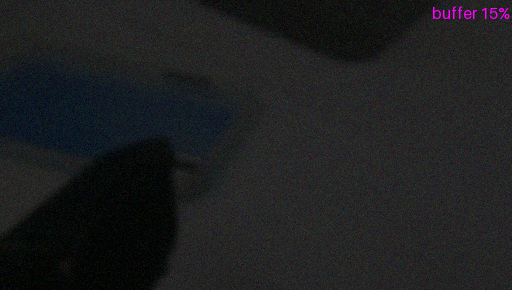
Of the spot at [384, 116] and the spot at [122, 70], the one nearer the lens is the spot at [384, 116].
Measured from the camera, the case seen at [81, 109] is 10.1 inches away.
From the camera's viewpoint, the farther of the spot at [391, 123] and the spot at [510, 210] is the spot at [391, 123].
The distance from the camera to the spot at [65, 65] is 11.3 inches.
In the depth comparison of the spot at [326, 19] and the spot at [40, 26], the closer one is the spot at [326, 19].
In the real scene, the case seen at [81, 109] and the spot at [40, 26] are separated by 3.7 inches, point to point.
